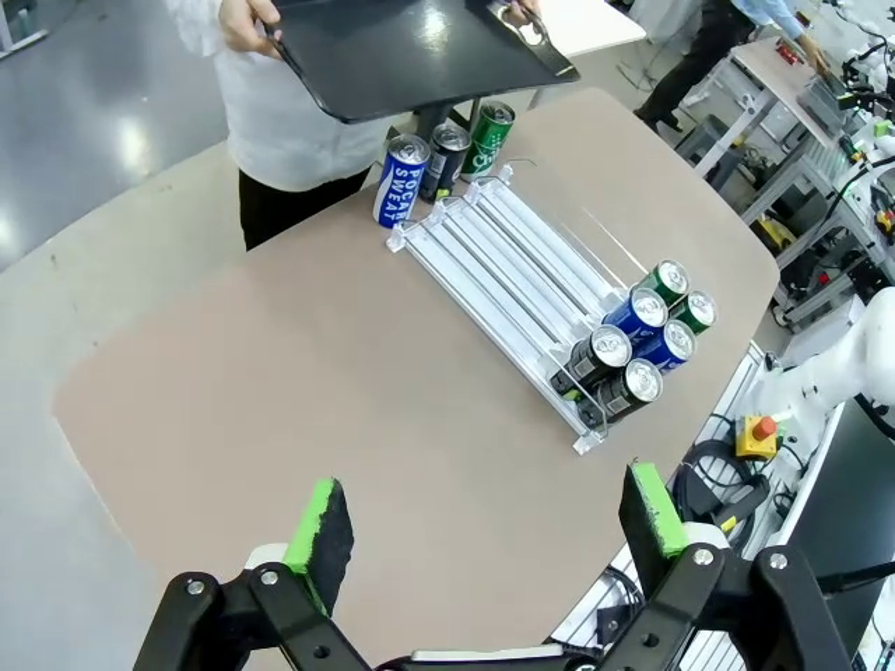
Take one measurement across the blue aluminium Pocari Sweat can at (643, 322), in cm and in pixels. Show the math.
True span ≈ 5.2 cm
Opposite edges: (625, 302), (655, 334)
Apparent span = √((655 − 625)² + (334 − 302)²) = 44 px
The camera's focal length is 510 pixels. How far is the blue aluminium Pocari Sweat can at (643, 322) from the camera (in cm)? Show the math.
Depth = focal length × true span / apparent span = 510 × 5.2 / 44 = 60.3 cm
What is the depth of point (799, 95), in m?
1.558
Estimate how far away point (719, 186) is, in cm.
232.9
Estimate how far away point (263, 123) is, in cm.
67.6
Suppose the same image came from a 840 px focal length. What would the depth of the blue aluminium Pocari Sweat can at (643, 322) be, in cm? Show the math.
Depth = focal length × true span / apparent span = 840 × 5.2 / 44 = 99.3 cm
